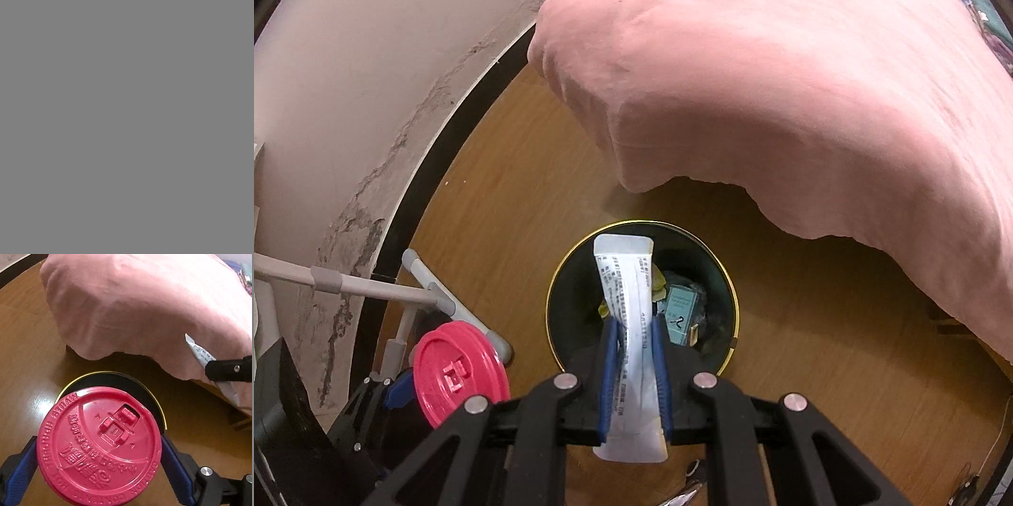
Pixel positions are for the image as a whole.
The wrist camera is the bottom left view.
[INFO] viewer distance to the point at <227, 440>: 29.9 inches.
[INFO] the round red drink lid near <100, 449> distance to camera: 3.5 inches.
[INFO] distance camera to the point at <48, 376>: 22.4 inches.
